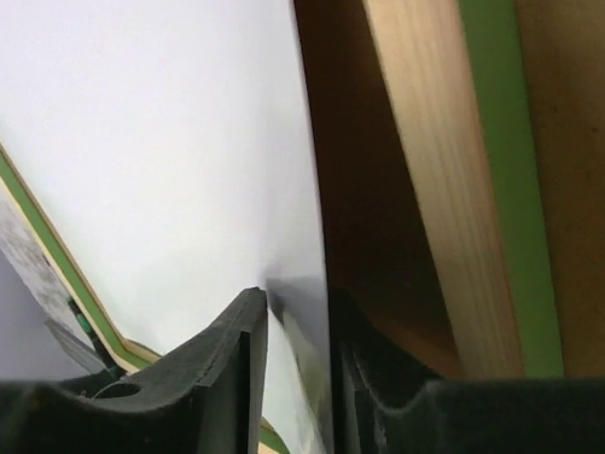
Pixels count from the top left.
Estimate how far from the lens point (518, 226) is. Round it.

Its depth is about 0.09 m.

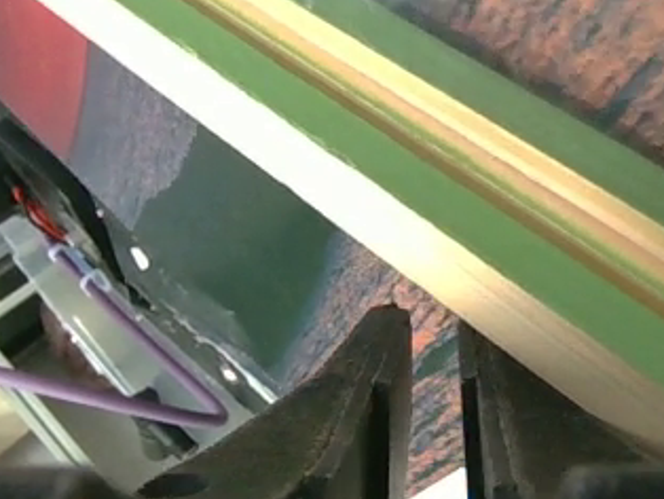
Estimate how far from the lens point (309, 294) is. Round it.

Its depth is about 0.21 m.

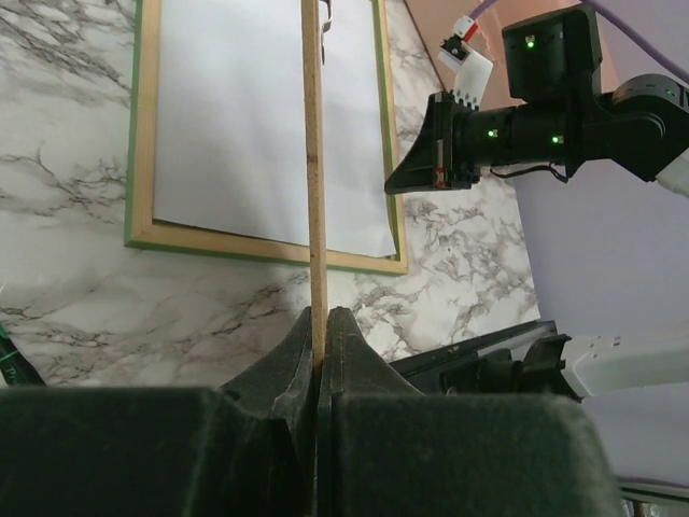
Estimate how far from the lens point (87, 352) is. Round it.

Its depth is about 0.31 m.

